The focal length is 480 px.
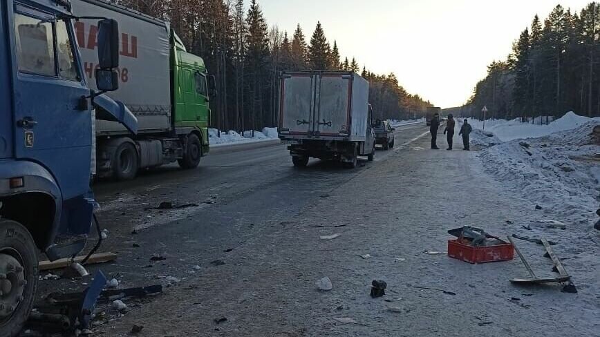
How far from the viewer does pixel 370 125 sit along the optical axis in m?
19.6

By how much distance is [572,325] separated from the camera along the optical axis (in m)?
4.09

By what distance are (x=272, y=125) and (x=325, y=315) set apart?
228 feet

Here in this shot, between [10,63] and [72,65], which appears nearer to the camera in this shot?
[10,63]

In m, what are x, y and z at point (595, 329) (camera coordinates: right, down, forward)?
(2.45, 1.33, 4.01)

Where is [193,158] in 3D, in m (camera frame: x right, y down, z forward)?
(-3.54, -0.33, 16.14)

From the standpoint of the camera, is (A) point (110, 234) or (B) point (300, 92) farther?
(B) point (300, 92)

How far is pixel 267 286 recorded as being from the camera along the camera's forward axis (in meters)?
5.03

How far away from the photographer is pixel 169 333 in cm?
385

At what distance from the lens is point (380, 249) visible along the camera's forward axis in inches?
254

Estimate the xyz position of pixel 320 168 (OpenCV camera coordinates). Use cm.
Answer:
(71, 1, 1684)

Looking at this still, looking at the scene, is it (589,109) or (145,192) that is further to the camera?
(589,109)

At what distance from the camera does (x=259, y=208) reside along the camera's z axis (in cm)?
922

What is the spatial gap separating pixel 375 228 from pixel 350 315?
3.52m

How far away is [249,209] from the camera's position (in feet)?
29.9

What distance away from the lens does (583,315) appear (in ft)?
14.1

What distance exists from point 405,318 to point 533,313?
1.18 m

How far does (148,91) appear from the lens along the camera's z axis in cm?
1314

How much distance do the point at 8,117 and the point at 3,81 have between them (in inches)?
10.7

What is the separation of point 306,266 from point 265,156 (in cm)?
1593

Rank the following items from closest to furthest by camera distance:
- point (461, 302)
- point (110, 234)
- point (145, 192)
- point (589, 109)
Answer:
point (461, 302) < point (110, 234) < point (145, 192) < point (589, 109)

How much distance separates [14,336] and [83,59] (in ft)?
27.0

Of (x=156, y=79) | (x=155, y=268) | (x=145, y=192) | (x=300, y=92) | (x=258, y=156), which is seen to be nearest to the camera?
(x=155, y=268)
